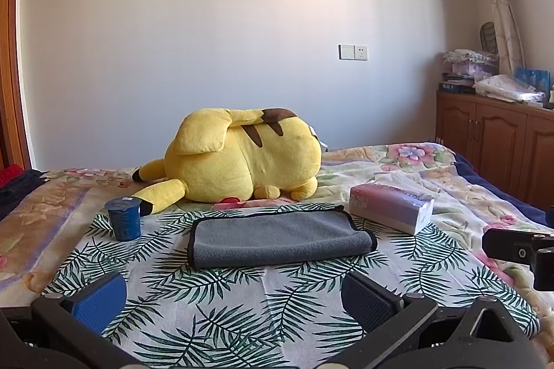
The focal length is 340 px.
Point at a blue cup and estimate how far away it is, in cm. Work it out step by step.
Location: (124, 211)
Opposite edges: (123, 197), (123, 241)
Span in pixels = 241 - 197 = 44 px
Real span ≈ 8.0 cm
Distance = focal length × real span / span in pixels = 340 × 8.0 / 44 = 61.8 cm
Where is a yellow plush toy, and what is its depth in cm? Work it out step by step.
Location: (221, 154)
Opposite edges: (222, 109), (230, 197)
Span in pixels = √((230 - 222)² + (197 - 109)²) = 88 px
Real span ≈ 21.6 cm
Distance = focal length × real span / span in pixels = 340 × 21.6 / 88 = 83.5 cm
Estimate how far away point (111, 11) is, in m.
1.533
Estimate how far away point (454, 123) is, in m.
1.612
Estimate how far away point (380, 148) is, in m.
1.117
